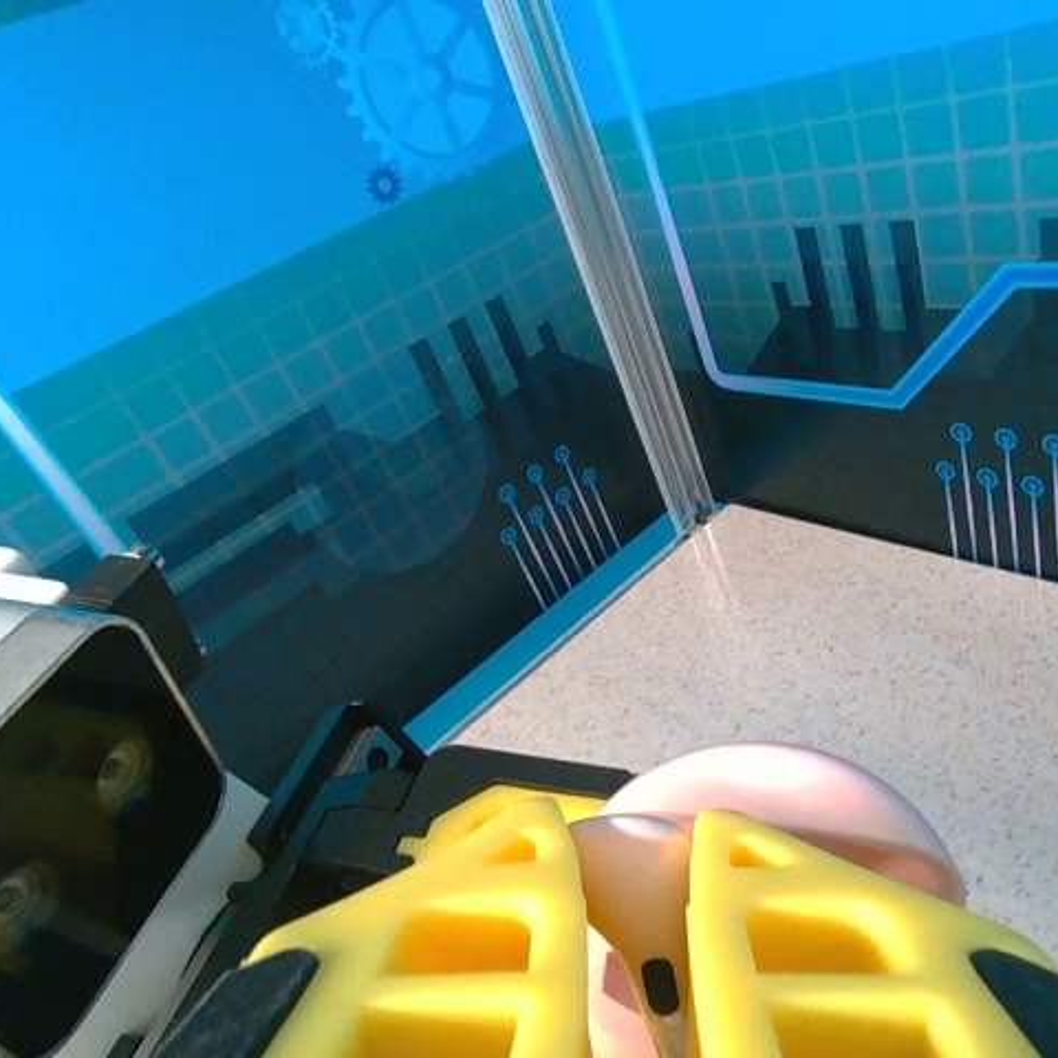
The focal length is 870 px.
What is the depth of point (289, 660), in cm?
73.6
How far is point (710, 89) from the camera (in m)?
0.669
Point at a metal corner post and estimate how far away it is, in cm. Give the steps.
Pixel: (651, 397)
Opposite edges: (579, 269), (633, 251)
Span in the image = sqrt((633 - 579)^2 + (269 - 251)^2) = 57 px
Actual span ≈ 5.6 cm
Depth = focal length * actual span / span in the image = 870 * 5.6 / 57 = 85.5 cm
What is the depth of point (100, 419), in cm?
61.1
